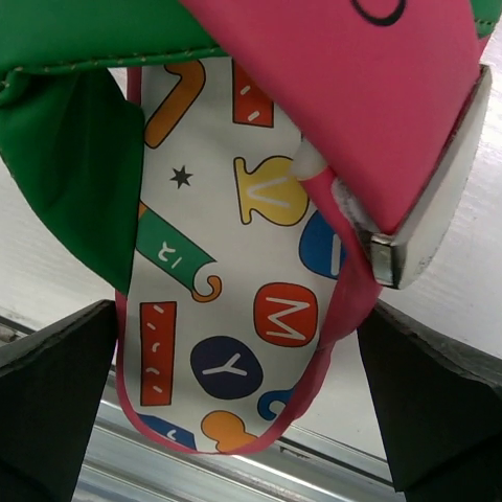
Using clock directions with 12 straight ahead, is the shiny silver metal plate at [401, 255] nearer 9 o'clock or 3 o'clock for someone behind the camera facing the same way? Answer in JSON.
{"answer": "3 o'clock"}
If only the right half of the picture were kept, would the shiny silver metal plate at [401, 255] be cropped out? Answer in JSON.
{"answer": "no"}
